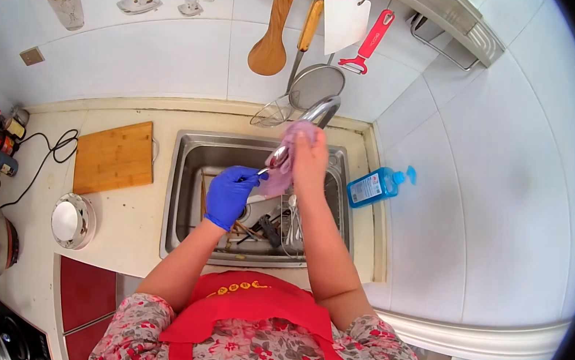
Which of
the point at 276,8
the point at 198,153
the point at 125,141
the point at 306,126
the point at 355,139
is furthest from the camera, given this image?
the point at 355,139

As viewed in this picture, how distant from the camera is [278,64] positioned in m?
0.396

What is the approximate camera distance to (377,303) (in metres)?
0.664

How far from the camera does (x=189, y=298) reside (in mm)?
330

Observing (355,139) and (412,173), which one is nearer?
(412,173)

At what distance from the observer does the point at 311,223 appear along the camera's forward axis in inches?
14.51

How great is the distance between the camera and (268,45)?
347mm

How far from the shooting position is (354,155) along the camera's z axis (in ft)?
2.768

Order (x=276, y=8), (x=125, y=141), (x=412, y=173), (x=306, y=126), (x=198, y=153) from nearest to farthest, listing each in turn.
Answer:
(x=276, y=8) → (x=306, y=126) → (x=412, y=173) → (x=125, y=141) → (x=198, y=153)

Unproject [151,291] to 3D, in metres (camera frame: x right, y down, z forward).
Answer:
(-0.228, 0.196, 0.302)

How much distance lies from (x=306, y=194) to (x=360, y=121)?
617mm

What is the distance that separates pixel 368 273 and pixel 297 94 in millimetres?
635

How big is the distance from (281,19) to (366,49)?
165mm

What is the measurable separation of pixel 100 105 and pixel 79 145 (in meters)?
0.171

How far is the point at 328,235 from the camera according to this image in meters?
0.361

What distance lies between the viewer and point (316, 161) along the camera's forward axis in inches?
14.30

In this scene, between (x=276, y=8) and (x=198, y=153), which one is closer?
(x=276, y=8)

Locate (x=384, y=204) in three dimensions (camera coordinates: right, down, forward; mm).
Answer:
(349, 86, 752)

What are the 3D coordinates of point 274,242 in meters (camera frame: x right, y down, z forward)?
(-0.046, 0.234, 0.830)

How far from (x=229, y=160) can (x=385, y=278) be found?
760 mm

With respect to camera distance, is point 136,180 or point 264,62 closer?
point 264,62

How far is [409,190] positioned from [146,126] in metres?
0.897

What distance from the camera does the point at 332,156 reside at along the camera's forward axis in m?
0.828
